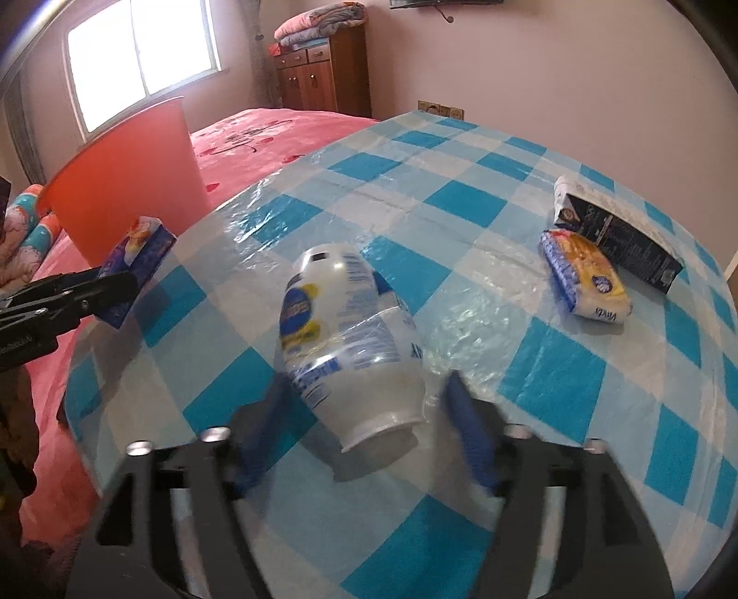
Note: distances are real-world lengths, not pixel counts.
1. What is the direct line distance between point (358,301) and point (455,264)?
0.088 meters
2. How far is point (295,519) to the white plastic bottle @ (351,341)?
0.080 meters
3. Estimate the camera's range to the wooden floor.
I can't see the wooden floor here.
